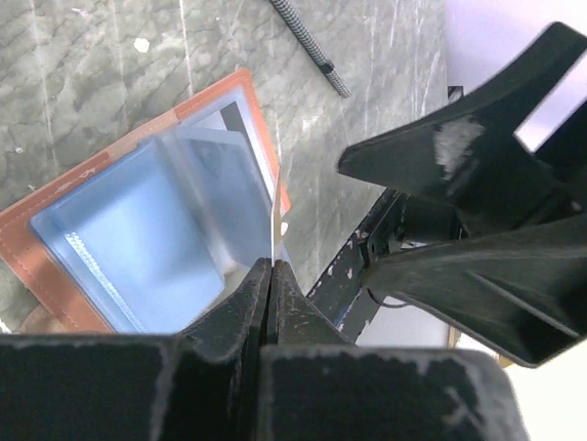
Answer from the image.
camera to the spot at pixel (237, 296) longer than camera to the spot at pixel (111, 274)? No.
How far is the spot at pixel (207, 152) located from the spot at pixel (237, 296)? Around 12.7 centimeters.
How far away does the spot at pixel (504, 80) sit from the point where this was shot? Around 18.6 centimeters.
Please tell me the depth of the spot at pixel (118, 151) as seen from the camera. Around 18.8 centimeters.
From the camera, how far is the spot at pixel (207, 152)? Around 21.5 centimeters.
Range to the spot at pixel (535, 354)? Around 16.0 centimeters.
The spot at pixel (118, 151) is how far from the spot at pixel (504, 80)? Around 18.4 centimeters.
